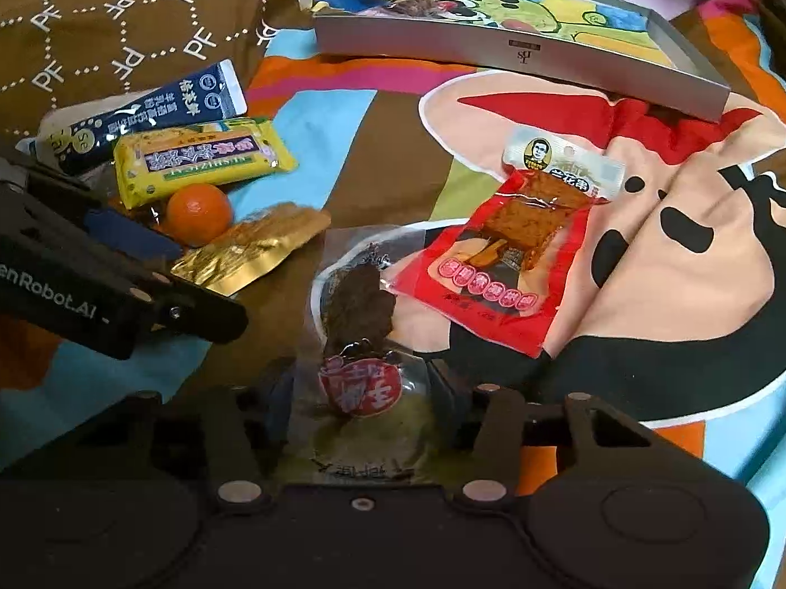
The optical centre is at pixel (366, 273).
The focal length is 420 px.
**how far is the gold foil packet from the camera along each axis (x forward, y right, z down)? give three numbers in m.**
(0.187, -0.043, -0.016)

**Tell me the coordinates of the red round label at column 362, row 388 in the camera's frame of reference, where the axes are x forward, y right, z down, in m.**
(0.130, 0.000, 0.038)

